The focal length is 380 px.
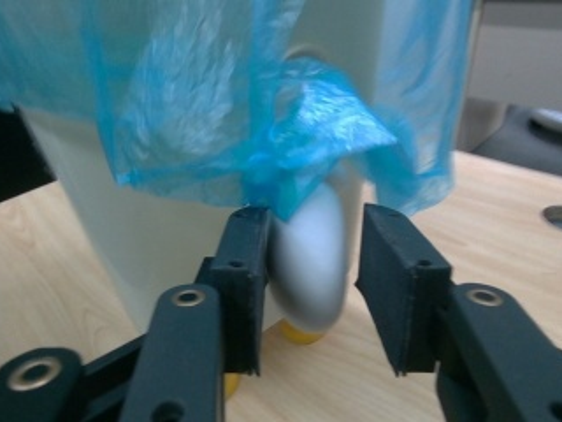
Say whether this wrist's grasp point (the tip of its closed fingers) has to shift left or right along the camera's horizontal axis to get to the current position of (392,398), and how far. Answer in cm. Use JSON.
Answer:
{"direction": "right", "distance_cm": 6.4}

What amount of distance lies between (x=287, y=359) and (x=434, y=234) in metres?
0.199

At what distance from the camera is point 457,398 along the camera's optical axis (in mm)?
66

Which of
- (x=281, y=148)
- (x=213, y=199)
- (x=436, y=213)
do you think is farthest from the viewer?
(x=436, y=213)

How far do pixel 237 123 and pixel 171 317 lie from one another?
65 millimetres

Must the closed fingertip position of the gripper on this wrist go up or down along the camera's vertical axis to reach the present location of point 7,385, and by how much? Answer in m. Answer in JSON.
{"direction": "down", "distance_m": 0.017}

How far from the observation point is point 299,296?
0.314 feet

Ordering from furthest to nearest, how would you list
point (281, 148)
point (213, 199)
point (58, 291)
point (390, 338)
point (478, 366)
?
point (58, 291), point (213, 199), point (281, 148), point (390, 338), point (478, 366)

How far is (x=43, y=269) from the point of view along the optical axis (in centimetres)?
39.2

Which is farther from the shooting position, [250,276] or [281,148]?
[281,148]

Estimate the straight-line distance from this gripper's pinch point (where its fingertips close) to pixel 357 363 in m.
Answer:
0.194

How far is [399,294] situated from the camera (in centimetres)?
7.8

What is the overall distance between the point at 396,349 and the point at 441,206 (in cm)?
37.2

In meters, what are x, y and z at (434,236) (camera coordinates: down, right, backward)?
(0.025, 0.152, -0.377)

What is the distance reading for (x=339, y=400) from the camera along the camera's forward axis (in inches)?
9.86

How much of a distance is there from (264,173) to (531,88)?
60.41 inches

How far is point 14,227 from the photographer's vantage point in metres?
0.465

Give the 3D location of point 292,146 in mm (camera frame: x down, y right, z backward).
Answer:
(-18, 3, -106)

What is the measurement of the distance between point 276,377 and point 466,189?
0.314 metres

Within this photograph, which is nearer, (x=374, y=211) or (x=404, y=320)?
(x=404, y=320)

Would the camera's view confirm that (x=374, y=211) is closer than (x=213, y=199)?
Yes

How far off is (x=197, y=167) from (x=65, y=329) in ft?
0.921

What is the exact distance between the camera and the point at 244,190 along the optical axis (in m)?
0.119

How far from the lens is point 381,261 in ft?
0.287

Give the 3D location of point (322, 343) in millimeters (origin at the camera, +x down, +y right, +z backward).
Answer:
(100, 31, -287)

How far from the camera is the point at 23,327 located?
0.330 metres

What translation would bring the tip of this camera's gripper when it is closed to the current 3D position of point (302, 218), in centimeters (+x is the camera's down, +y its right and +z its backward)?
(-0.4, -0.3, 0.9)
